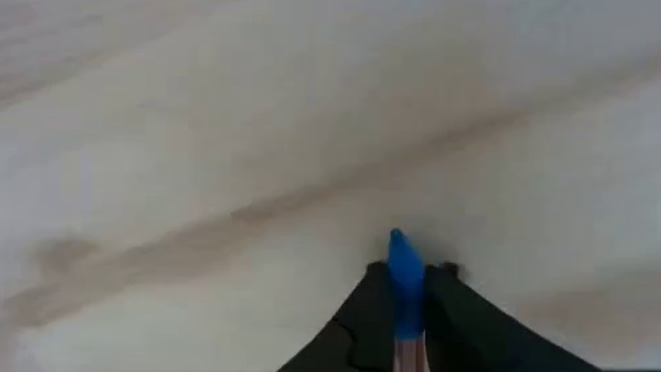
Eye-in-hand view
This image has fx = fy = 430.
The spot at (183,151) appears at a camera distance of 11 centimetres.
The distance between the lens and the spot at (409,20) is 10 centimetres.
From the viewpoint of this photo, the spot at (569,216) is 10 centimetres away.
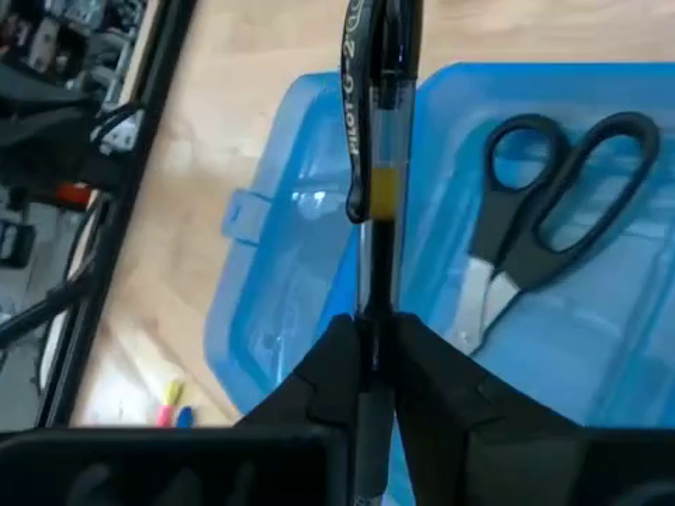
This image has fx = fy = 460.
The black pen at pixel (371,128) appears at a camera distance of 9 centimetres.
The distance between the lens and the spot at (574,120) is 20 centimetres.
From the viewpoint of this photo, the spot at (653,311) is 17 centimetres away.
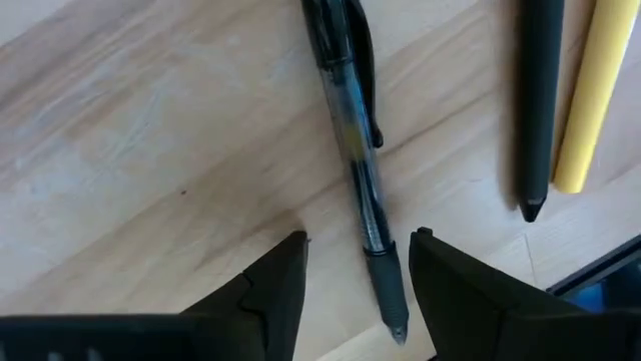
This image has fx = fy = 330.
The black pencil at pixel (538,100) appears at a camera distance of 10 centimetres.
The distance between the lens and the table at pixel (150,130) is 8 centimetres.
From the viewpoint of this photo, the spot at (430,303) is 9 centimetres away.
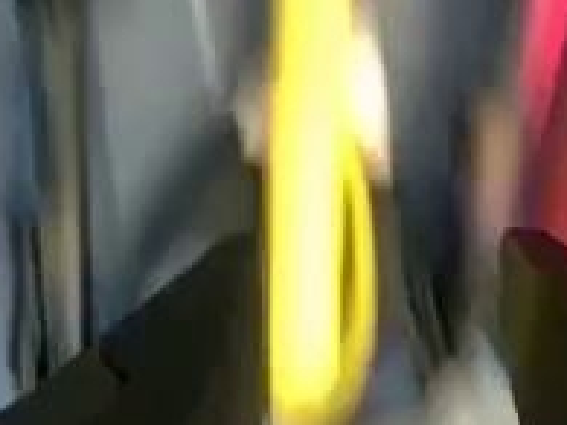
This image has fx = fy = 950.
The yellow pen at pixel (321,13) appears at a camera distance of 12 centimetres.
The distance between the lens and the spot at (94,196) is 14 centimetres.
From the viewpoint of this photo, the spot at (132,365) is 7 centimetres away.
